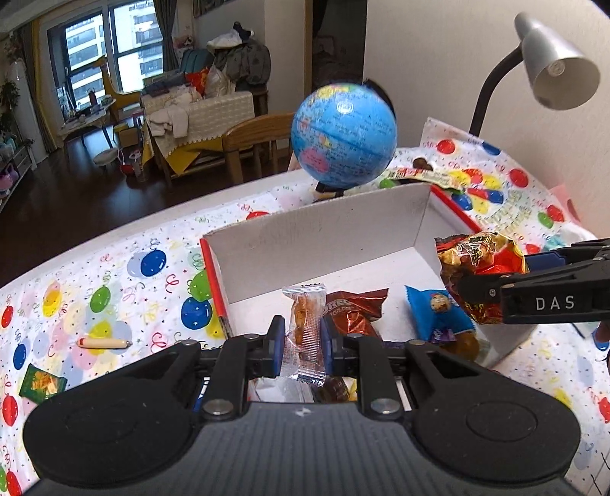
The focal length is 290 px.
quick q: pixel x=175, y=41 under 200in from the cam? yes
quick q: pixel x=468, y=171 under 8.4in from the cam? no
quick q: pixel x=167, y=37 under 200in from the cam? yes
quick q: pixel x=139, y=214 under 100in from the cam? yes
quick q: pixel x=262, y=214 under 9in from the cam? no
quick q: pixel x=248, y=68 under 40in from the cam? no
